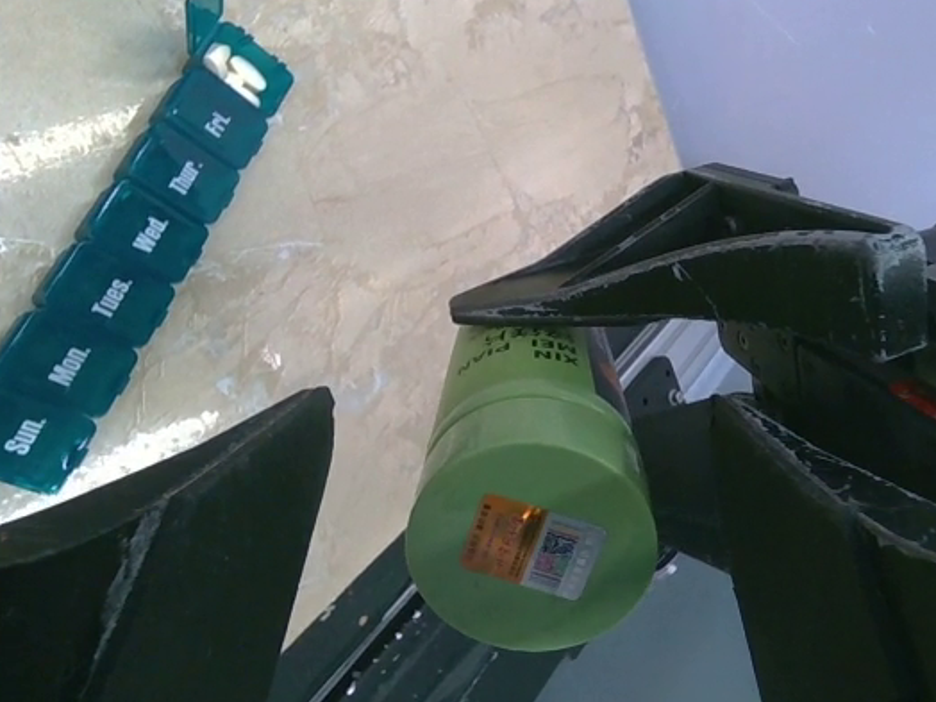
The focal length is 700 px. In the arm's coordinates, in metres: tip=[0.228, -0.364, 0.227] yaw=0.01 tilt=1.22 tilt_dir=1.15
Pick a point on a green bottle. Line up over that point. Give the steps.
Green bottle: at (531, 538)
Going straight down, the gripper lands at: (517, 408)
Gap right in the image ≈ -0.003 m
Gap up in the image ≈ -0.026 m
Image right, in the arm's axes = (cos(yaw), sin(yaw)) = (cos(0.01), sin(0.01)) = (1.000, 0.010)
Image up, in the arm's axes = (-sin(yaw), cos(yaw)) = (-0.010, 1.000)
Move = gap right × image right + gap up × image up = -0.003 × (1.000, 0.010) + (-0.026) × (-0.010, 1.000) = (-0.003, -0.026) m
Target = tip + move = (0.228, -0.364) + (-0.003, -0.026) = (0.225, -0.390) m
Distance to move = √((-0.003)² + (-0.026)²) = 0.026 m
Lined up before moving (within 0.02 m)? 0.026 ≥ 0.02, so no
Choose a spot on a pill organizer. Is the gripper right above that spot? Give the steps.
Pill organizer: at (143, 225)
Going straight down, the gripper lands at: (517, 408)
Gap right in the image ≈ -0.017 m
Gap up in the image ≈ 0.072 m
Image right, in the arm's axes = (cos(yaw), sin(yaw)) = (cos(0.01), sin(0.01)) = (1.000, 0.010)
Image up, in the arm's axes = (-sin(yaw), cos(yaw)) = (-0.010, 1.000)
Move = gap right × image right + gap up × image up = -0.017 × (1.000, 0.010) + 0.072 × (-0.010, 1.000) = (-0.018, 0.072) m
Target = tip + move = (0.228, -0.364) + (-0.018, 0.072) = (0.210, -0.292) m
Distance to move = √((-0.018)² + 0.072²) = 0.074 m
Lined up (within 0.02 m)? 0.074 ≥ 0.02, so no
